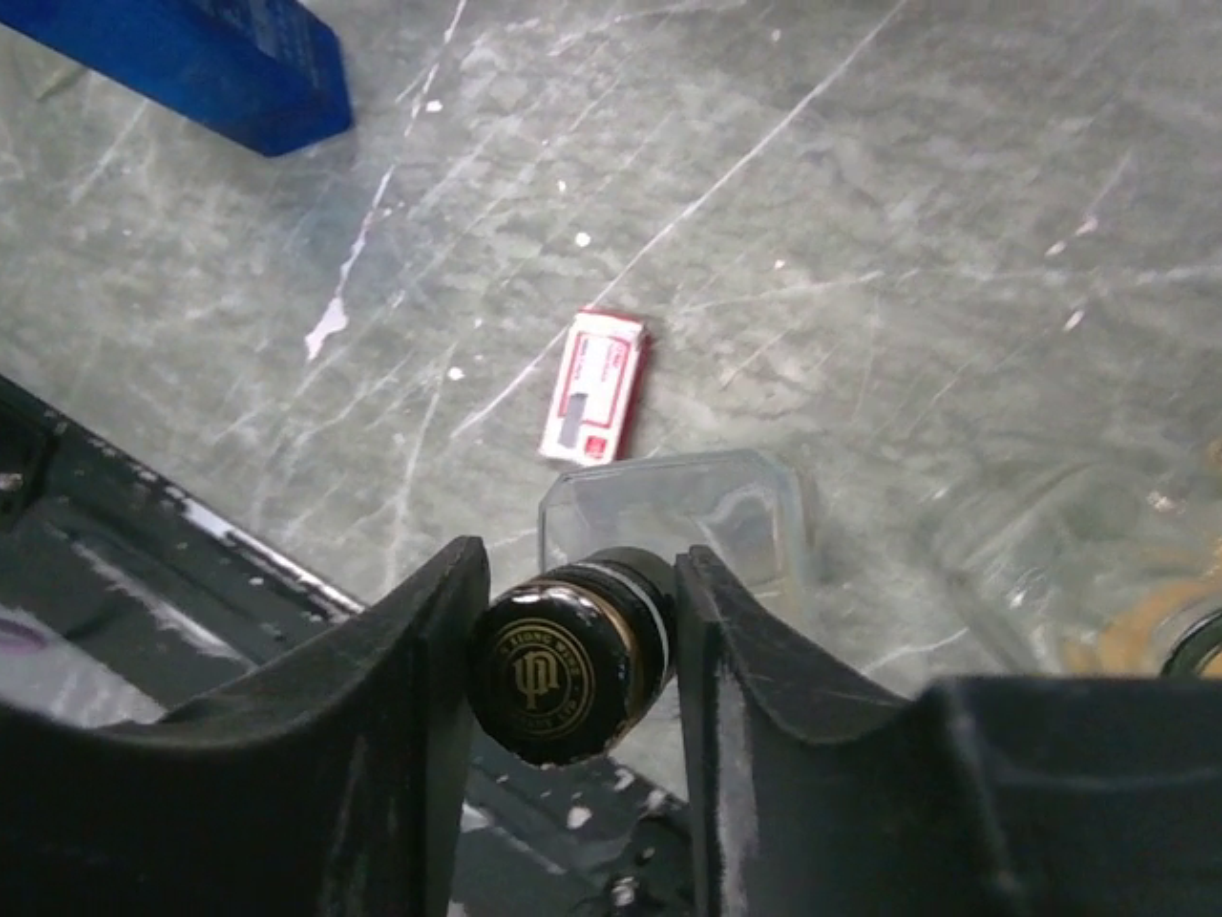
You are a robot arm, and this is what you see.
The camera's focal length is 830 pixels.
Question: What's the end-to-end length of the small red-and-white box at x=594, y=388? Tell me briefly.
Answer: Estimated 7.5 centimeters.

Question: What distance separates the blue box at x=203, y=54 from the camera? Tell me briefly.
Answer: 36.1 centimeters.

Question: In this image, is the small red-and-white box at x=594, y=388 narrower than 2 centimeters?
Answer: nope

Question: What's the spatial distance between the grey marbled table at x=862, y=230 and the blue box at x=203, y=54? Tell me briefly.
Answer: Around 30.3 centimeters.

